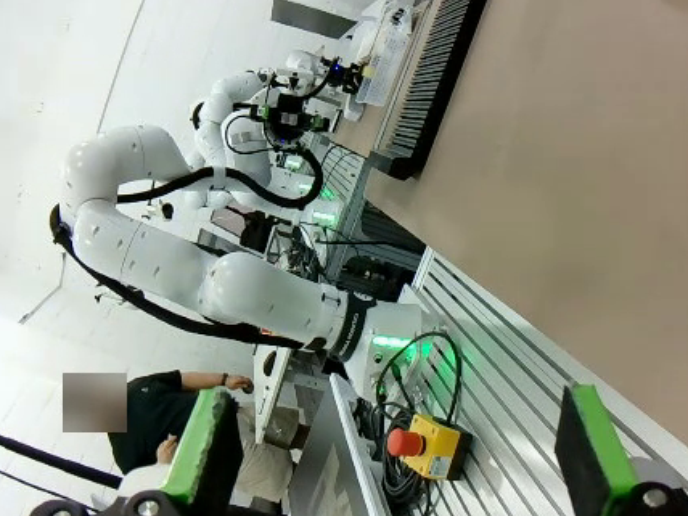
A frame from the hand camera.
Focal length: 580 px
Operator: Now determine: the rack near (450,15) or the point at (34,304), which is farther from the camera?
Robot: point at (34,304)
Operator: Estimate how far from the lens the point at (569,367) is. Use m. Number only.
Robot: 0.616
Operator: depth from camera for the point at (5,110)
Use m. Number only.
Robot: 4.554
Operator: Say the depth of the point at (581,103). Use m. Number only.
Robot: 0.481
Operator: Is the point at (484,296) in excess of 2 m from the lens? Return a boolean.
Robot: False
